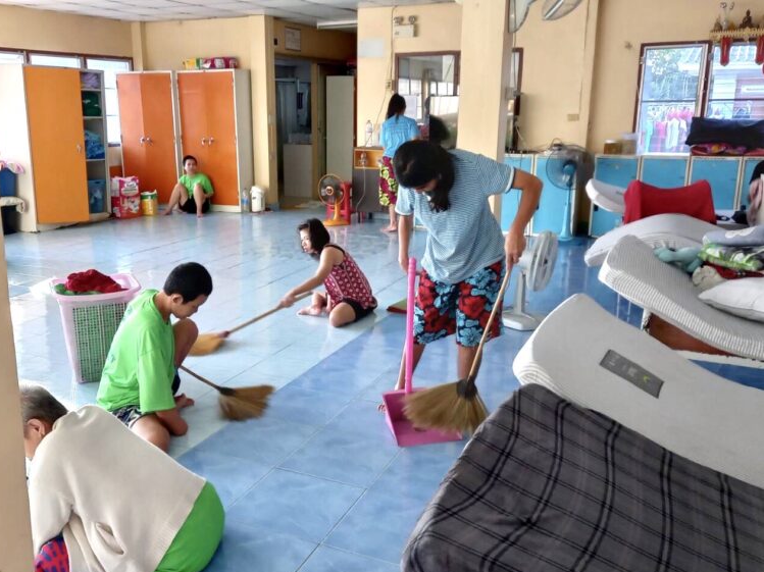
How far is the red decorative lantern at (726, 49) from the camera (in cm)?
723.8
